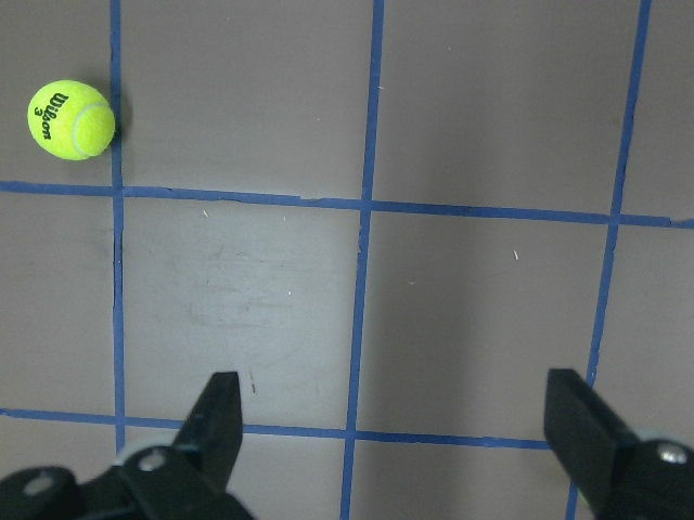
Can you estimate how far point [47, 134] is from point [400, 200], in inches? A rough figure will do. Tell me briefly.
The distance of point [400, 200] from point [47, 134] is about 12 in.
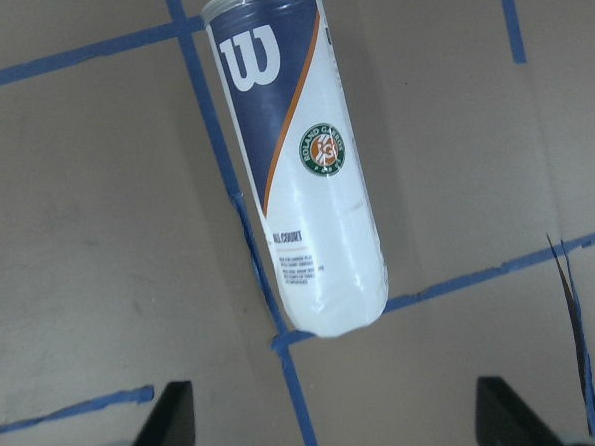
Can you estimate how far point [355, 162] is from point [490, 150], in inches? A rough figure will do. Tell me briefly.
The distance of point [490, 150] from point [355, 162] is about 5 in.
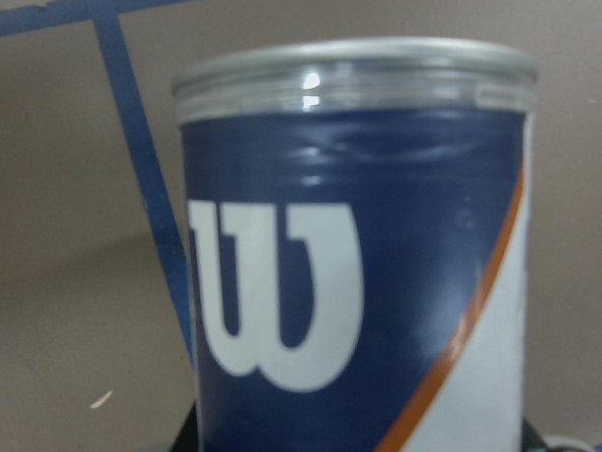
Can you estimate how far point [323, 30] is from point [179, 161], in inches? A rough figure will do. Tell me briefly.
The distance of point [179, 161] from point [323, 30] is about 3 in.
